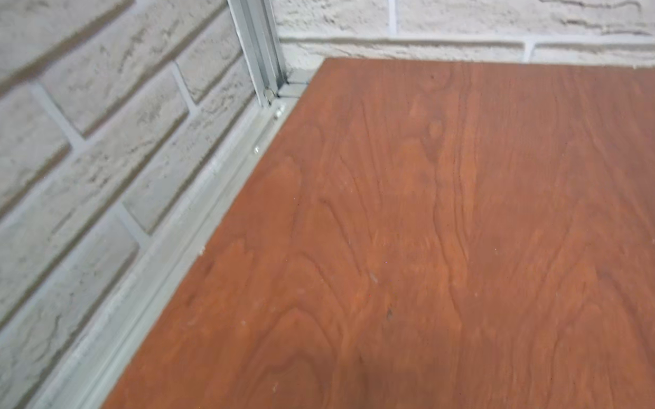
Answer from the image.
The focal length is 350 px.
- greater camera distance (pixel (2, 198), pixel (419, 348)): pixel (2, 198)
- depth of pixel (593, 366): 6 inches
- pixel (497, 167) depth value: 11 inches
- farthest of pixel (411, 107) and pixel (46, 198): pixel (411, 107)
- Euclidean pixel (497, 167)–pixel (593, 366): 6 inches
